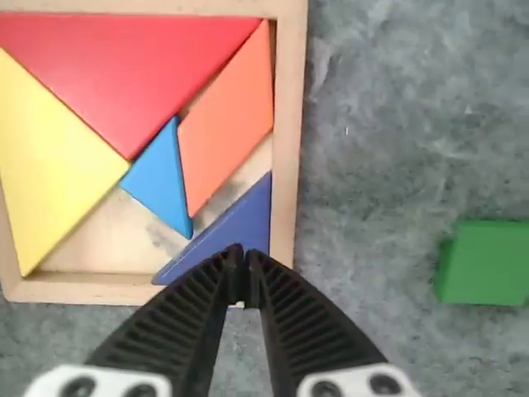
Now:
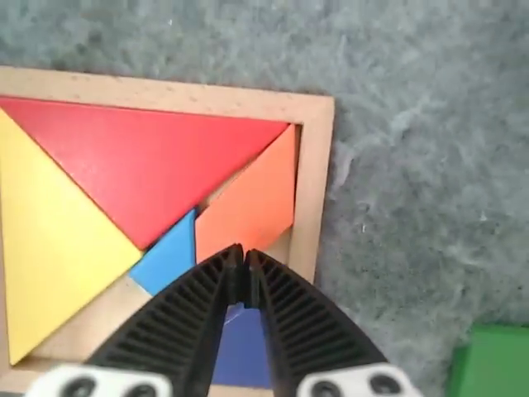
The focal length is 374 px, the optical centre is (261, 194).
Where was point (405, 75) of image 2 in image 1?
out of view
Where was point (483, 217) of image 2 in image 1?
[468, 110]
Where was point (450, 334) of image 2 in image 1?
[434, 228]
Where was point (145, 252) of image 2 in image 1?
[132, 163]
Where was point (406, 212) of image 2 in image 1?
[389, 110]
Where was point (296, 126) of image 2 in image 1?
[269, 21]
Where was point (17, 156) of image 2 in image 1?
out of view
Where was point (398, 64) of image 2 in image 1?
out of view
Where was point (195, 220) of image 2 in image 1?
[177, 128]
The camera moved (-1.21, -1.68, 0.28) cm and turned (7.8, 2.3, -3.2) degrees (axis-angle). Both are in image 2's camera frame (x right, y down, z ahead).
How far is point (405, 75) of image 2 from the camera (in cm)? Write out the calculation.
Same point in image 1: out of view, so can't triangulate
Depth by eye ≈ 13.7 cm
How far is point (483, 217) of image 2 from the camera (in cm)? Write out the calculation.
Same point in image 1: (468, 110)
Lens distortion: small
Corrected for the turn = (468, 110) rotated by (-7.8, -2.3, 3.2) degrees = (448, 174)
Parallax in y = 174 − 217 = -43 px
Pixels from centre = 174 − 194 = -20 px
Depth = (focal length × move down − pixels from centre × move ahead) ÷ parallax = (374 × (-1.68) − (-20) × 0.28) ÷ (-43) = (-628.32 − (-5.6)) ÷ (-43) = -622.72 ÷ (-43) = 14.5 cm
